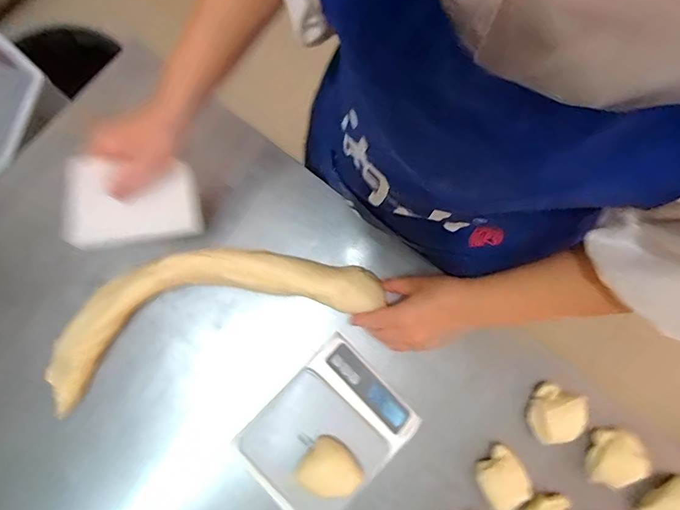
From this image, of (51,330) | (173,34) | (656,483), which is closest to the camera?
(656,483)

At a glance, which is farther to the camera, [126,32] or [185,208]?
[126,32]

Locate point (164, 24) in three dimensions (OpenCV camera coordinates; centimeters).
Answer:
(-82.6, -108.4, 194.9)

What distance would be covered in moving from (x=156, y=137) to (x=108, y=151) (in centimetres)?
4.7

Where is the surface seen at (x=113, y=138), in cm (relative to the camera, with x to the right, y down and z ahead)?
(-22.1, -11.4, 40.4)

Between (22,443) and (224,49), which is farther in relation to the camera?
(22,443)

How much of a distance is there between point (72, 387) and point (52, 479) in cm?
27.8

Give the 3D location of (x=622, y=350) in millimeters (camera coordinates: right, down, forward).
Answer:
(913, 308, 1425)

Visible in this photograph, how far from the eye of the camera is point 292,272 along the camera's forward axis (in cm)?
50.3

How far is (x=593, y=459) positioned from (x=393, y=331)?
29.4 centimetres

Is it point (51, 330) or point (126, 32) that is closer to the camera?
point (51, 330)

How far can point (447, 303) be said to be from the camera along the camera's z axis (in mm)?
457

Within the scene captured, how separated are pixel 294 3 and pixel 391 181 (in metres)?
0.160

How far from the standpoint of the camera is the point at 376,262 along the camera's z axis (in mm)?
589

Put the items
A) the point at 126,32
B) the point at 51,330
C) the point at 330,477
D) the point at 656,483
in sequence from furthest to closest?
the point at 126,32, the point at 51,330, the point at 656,483, the point at 330,477

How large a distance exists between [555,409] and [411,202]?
336mm

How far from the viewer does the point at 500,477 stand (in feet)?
1.681

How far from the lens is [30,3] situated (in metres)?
1.401

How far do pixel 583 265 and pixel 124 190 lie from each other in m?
0.450

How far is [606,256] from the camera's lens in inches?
13.05

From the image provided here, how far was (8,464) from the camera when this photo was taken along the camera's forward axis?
62.0cm

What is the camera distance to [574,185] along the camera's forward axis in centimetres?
22.5

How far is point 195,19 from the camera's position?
39.2 centimetres
